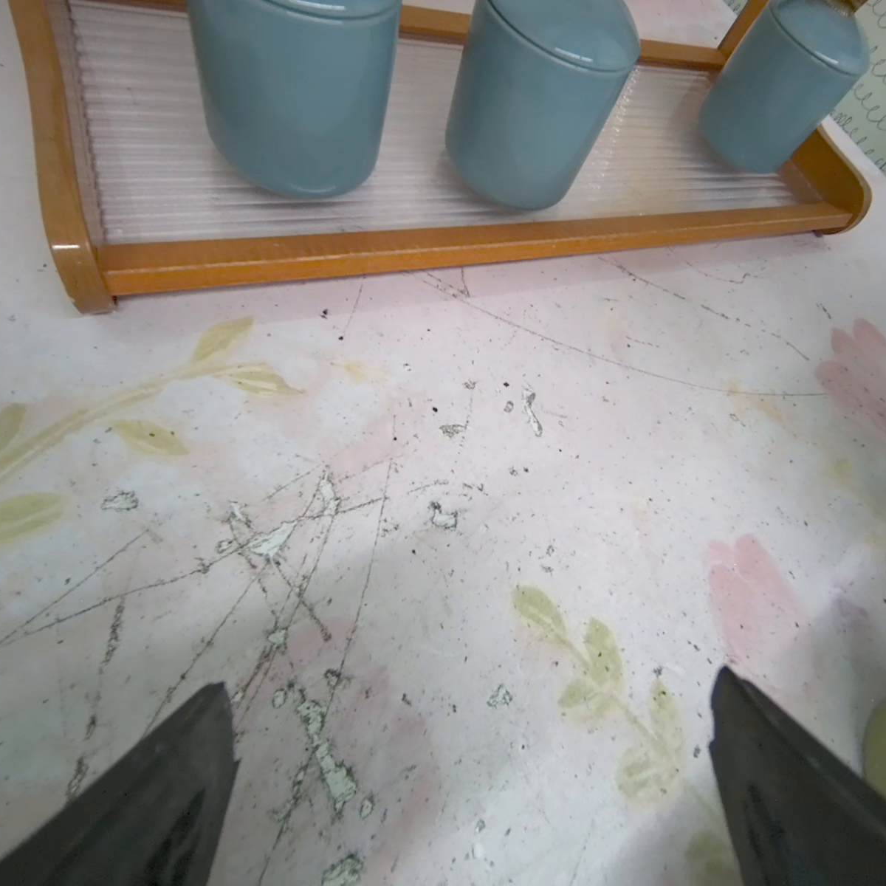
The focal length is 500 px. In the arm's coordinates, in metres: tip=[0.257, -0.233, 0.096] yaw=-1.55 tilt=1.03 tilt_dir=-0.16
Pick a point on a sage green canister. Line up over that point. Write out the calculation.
Sage green canister: at (291, 60)
Spot straight below the gripper: (402, 727)
Offset right in the image ~ -0.066 m
Offset up in the image ~ 0.186 m
Image right, in the arm's axes = (cos(yaw), sin(yaw)) = (cos(-1.55), sin(-1.55)) = (0.021, -1.000)
Image up, in the arm's axes = (-sin(yaw), cos(yaw)) = (1.000, 0.021)
Move = offset right * image right + offset up * image up = -0.066 * (0.021, -1.000) + 0.186 * (1.000, 0.021) = (0.185, 0.070) m
Goal = tip + move = (0.257, -0.233) + (0.185, 0.070) = (0.442, -0.163) m
Length of the move = sqrt(0.185**2 + 0.070**2) = 0.198 m
Lined up already (within 0.02 m)? 0.198 >= 0.02, so no
